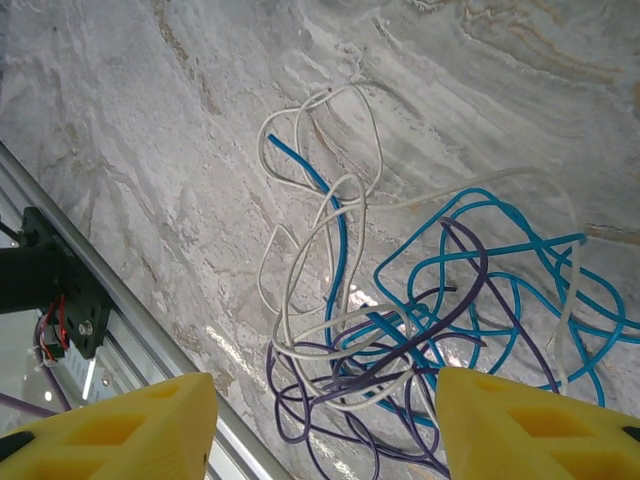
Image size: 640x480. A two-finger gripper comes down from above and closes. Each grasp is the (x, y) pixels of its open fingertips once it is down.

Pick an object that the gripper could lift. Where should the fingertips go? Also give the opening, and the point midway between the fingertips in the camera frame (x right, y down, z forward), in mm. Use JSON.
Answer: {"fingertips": [[438, 229], [497, 367]], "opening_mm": 59, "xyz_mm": [58, 22, 156]}

